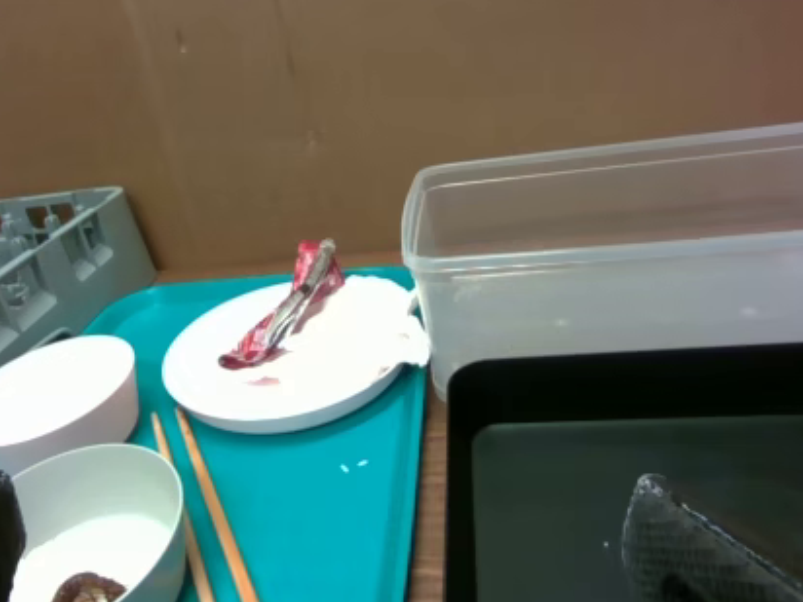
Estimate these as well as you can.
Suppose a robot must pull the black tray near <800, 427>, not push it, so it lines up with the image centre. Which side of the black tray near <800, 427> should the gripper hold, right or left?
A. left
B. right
A.
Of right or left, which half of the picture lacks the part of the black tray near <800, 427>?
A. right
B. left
B.
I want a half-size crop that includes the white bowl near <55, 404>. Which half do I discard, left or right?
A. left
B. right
B.
